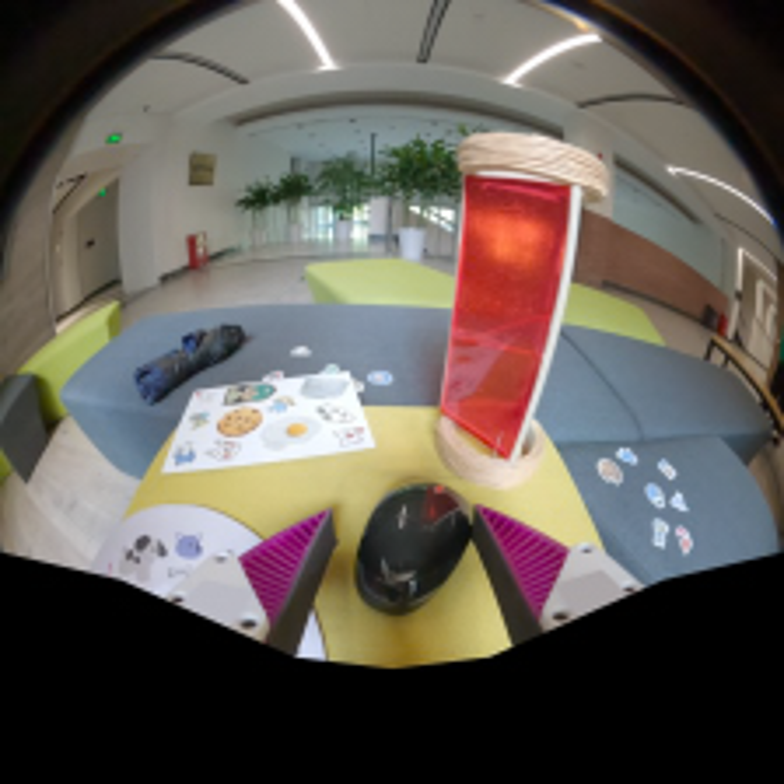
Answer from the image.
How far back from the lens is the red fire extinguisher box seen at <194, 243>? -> Around 375.6 cm
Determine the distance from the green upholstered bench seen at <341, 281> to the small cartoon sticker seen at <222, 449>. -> Around 82.6 cm
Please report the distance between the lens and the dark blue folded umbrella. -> Around 45.9 cm
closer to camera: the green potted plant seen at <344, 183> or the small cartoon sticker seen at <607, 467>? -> The small cartoon sticker
